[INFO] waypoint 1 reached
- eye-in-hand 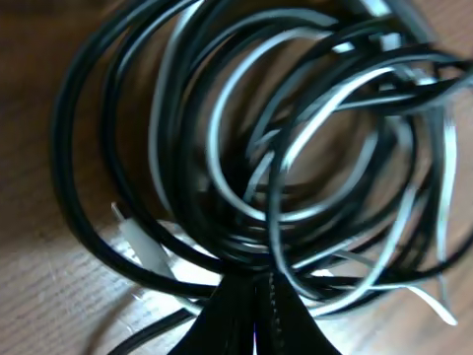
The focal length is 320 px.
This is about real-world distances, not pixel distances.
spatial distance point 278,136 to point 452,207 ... 13.3 cm
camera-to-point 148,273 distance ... 10.5 cm
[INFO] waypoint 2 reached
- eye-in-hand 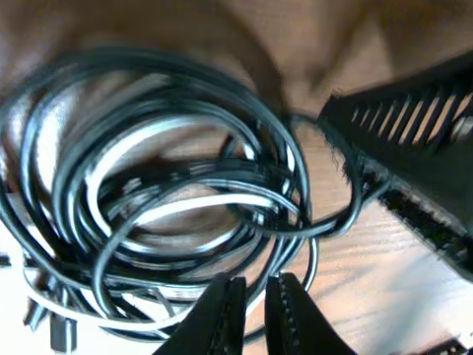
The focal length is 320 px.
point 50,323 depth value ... 15.8 cm
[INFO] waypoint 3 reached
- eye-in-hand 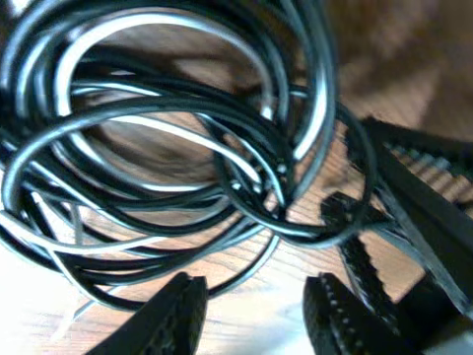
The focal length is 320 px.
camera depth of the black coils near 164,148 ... 13.2 cm
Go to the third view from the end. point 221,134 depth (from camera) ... 11.2 cm
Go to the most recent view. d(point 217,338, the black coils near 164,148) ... 23.5 cm
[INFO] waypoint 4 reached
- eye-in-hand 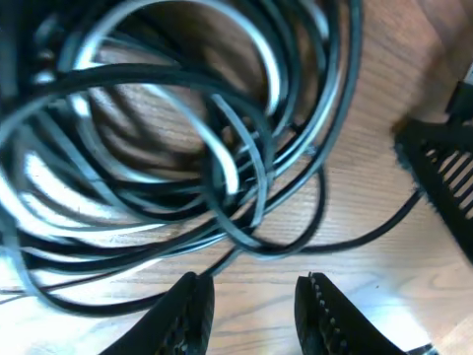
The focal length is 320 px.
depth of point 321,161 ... 15.6 cm
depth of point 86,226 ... 14.1 cm
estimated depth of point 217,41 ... 11.3 cm
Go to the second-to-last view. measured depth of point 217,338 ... 30.1 cm
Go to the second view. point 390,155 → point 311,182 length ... 8.0 cm
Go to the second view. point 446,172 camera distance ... 8.1 cm
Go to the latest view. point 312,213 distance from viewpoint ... 20.1 cm
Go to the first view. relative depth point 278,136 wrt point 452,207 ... -7.1 cm
